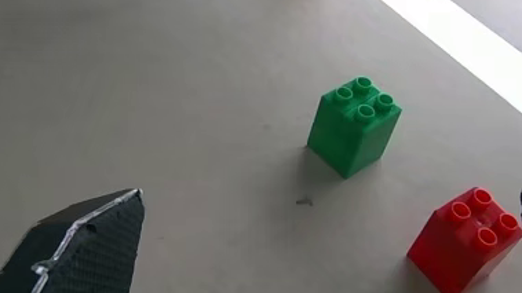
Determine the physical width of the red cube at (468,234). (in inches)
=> 1.3 inches or so.
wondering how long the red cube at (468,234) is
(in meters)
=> It comes to about 0.047 meters.
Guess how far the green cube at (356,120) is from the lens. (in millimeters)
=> It's 264 millimeters away.
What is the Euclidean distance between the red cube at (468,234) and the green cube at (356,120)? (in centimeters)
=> I'd say 7.5 centimeters.
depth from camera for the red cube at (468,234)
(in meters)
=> The camera is 0.226 meters from the red cube at (468,234).
